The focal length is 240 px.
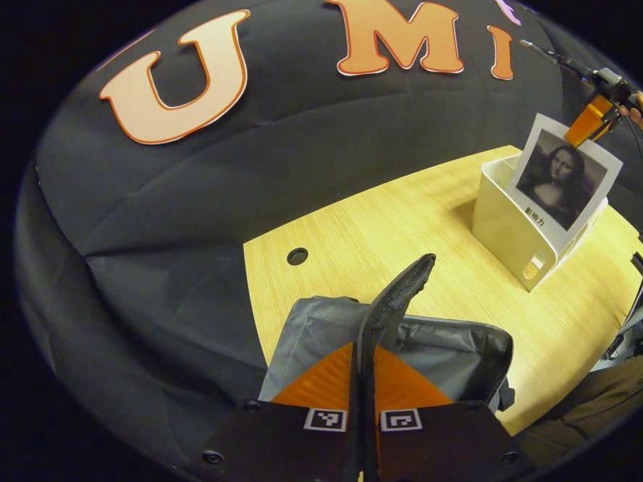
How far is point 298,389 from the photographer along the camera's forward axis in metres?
0.082

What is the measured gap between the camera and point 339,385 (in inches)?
3.34

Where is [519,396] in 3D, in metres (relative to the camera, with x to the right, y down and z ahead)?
(0.349, 0.330, 0.207)

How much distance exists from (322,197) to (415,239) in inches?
12.32

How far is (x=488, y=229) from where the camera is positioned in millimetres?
429

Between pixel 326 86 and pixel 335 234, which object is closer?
pixel 326 86

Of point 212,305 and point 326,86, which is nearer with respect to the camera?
point 326,86

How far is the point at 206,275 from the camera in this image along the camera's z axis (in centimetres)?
73.3

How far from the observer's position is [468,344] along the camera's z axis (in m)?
0.311

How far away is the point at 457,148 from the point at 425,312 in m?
0.691

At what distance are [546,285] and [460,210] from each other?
0.344m

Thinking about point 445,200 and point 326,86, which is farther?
point 445,200

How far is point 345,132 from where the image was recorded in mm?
550

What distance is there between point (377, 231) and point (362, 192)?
202 millimetres

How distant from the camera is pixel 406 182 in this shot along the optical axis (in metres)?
0.727

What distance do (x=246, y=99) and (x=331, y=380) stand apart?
0.556 meters

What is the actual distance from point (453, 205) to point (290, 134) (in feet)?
1.655

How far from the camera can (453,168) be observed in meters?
0.722

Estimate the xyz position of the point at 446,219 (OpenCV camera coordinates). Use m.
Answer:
(0.339, -0.071, 0.565)

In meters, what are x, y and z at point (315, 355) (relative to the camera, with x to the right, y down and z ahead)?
(-0.019, 0.246, 0.392)

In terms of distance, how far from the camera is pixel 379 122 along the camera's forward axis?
0.552 m
